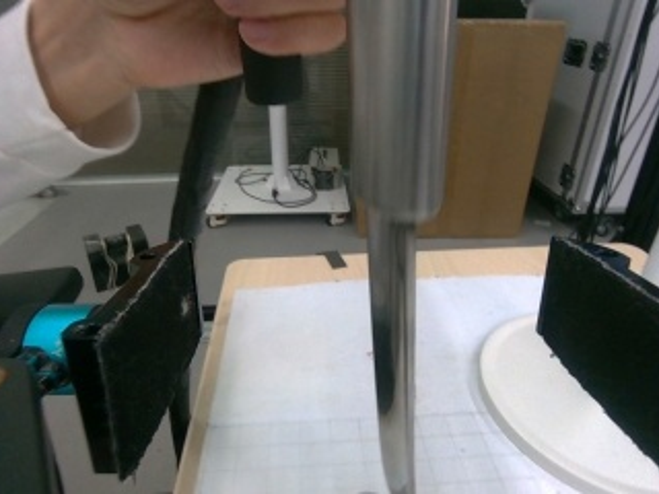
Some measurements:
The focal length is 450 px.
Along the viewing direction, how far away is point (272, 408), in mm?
374 mm.

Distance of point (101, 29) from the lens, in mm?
193 mm from the camera.

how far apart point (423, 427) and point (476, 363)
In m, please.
Around 0.096 m, point to point.

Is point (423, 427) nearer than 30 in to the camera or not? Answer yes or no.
yes

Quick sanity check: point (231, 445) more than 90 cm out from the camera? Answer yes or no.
no

